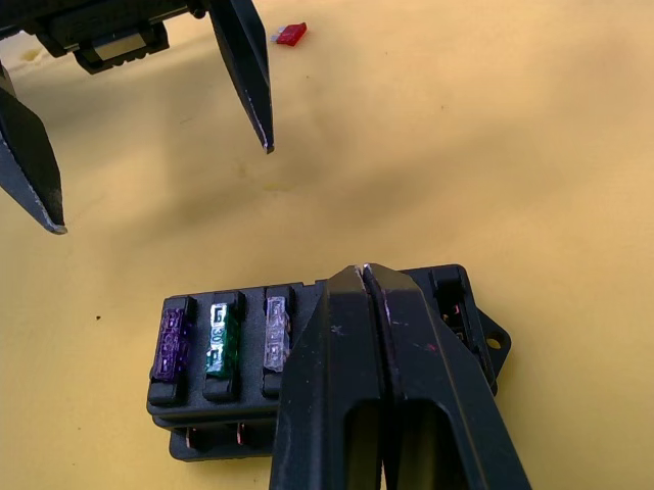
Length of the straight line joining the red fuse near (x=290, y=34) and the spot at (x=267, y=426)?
It's about 23 centimeters.
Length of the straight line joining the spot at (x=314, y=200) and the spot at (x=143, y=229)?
It's about 8 centimeters.
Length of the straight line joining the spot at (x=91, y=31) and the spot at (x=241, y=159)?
It's about 8 centimeters.
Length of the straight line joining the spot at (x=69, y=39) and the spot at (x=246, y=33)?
It's about 7 centimeters.
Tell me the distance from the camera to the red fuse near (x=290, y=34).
About 26 centimeters.
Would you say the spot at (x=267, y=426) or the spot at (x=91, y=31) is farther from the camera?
It would be the spot at (x=91, y=31).
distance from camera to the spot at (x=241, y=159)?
The depth is 21 centimeters.
